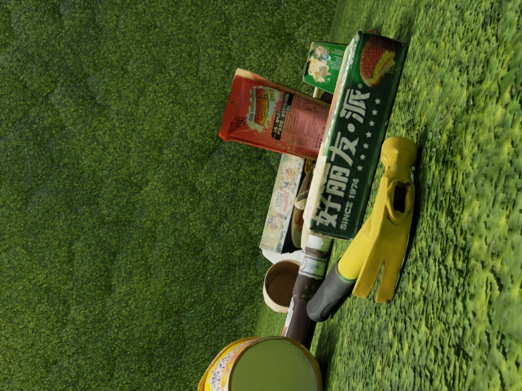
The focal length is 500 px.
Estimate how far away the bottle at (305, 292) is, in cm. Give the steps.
Endpoints: (322, 236), (296, 340)
Physical size ≈ 16.4 cm
Size in the image = √((322 - 296)² + (340 - 236)²) = 107 px
Distance = focal length × physical size / size in the image = 500 × 16.4 / 107 = 76.6 cm
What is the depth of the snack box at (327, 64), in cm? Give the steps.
Endpoints: (333, 43), (321, 89)
Physical size ≈ 9.7 cm
Size in the image = √((333 - 321)² + (89 - 43)²) = 48 px
Distance = focal length × physical size / size in the image = 500 × 9.7 / 48 = 101.0 cm
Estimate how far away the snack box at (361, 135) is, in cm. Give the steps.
Endpoints: (380, 34), (326, 237)
Physical size ≈ 26.2 cm
Size in the image = √((380 - 326)² + (237 - 34)²) = 210 px
Distance = focal length × physical size / size in the image = 500 × 26.2 / 210 = 62.4 cm
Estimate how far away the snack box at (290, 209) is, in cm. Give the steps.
Endpoints: (300, 157), (278, 253)
Physical size ≈ 17.8 cm
Size in the image = √((300 - 278)² + (253 - 157)²) = 98 px
Distance = focal length × physical size / size in the image = 500 × 17.8 / 98 = 90.8 cm
